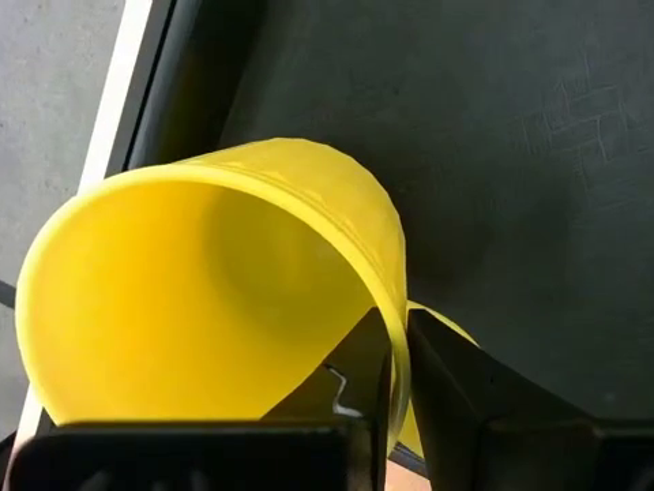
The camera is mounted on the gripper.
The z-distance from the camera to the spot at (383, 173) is 7.4 inches.
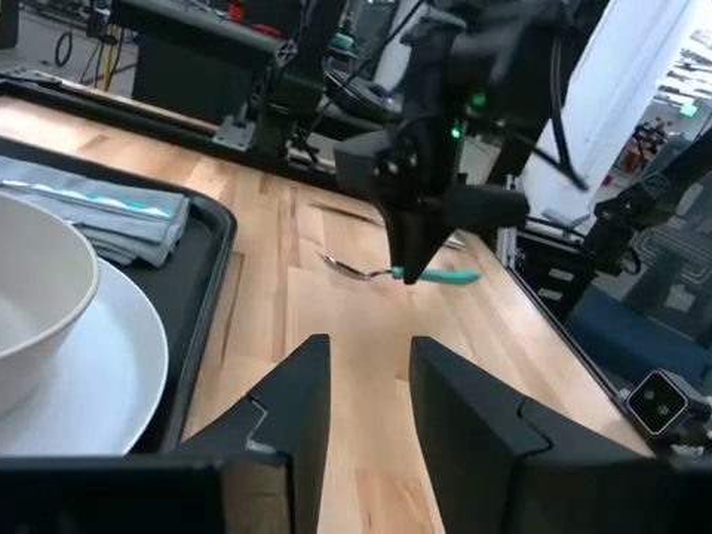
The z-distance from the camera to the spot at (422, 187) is 15.7 inches.
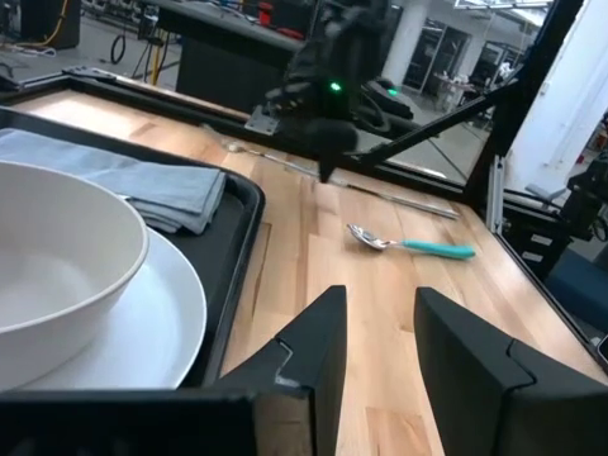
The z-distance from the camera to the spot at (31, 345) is 7.8 inches.
